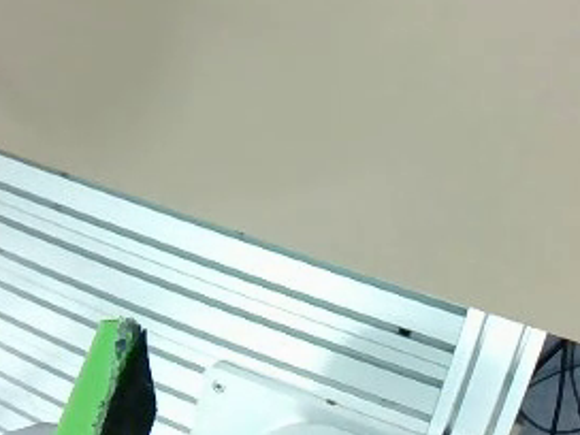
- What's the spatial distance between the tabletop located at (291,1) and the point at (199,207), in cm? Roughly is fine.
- 13 cm
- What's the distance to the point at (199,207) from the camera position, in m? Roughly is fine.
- 0.44 m.
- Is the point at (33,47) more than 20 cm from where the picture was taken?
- yes
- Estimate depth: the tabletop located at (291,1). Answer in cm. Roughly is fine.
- Depth: 41 cm.
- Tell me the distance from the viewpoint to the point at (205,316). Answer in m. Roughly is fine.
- It's 0.62 m away.
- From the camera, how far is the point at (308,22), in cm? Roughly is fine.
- I'd say 40 cm.
